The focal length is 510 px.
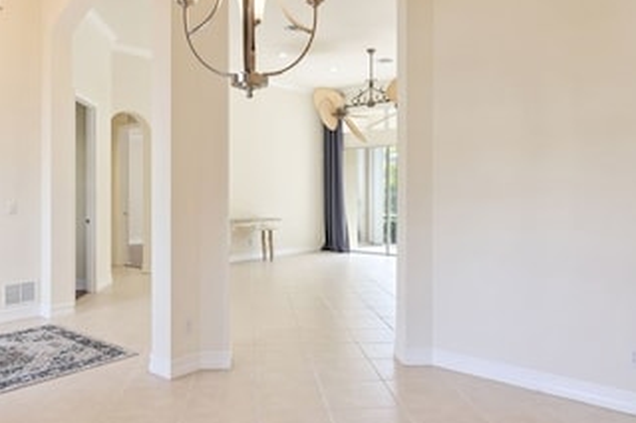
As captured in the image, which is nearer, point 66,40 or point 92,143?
point 66,40

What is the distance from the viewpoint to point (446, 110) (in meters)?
3.90

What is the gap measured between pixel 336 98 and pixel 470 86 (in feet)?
14.4

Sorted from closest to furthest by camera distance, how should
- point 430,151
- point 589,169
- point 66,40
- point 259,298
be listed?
point 589,169 < point 430,151 < point 66,40 < point 259,298

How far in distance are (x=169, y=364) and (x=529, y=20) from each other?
11.4 feet

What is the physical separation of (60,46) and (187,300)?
11.1 ft

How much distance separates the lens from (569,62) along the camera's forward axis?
11.1 ft

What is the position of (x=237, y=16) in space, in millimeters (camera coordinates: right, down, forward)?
(-1059, -2518, 6361)

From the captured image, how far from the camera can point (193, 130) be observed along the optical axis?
3.66 m

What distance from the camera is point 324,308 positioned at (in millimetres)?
5972

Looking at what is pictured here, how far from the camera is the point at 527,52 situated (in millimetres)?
3543

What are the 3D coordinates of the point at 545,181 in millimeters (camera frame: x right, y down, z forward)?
(1513, -209, 3524)

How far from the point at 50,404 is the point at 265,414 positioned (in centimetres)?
138

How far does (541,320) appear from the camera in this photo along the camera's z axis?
358cm

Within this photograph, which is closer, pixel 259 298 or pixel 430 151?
pixel 430 151

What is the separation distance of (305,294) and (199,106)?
3.67 m

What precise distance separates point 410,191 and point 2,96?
4189 millimetres

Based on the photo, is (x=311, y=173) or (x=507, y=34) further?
(x=311, y=173)

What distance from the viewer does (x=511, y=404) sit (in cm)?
338

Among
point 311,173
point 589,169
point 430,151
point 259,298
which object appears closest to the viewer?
point 589,169

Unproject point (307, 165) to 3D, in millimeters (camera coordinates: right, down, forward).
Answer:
(-291, -1034, 11197)

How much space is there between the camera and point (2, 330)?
4704 mm

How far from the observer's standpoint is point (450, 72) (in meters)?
3.87
